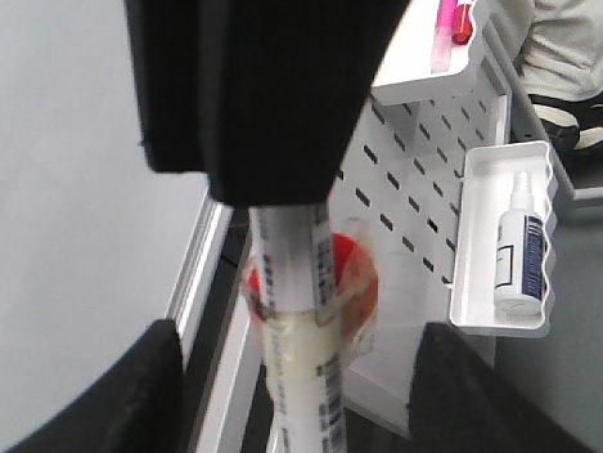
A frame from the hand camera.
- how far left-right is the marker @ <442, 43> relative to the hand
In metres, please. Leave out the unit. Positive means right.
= +0.120
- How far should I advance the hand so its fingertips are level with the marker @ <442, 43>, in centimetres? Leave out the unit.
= 41.1
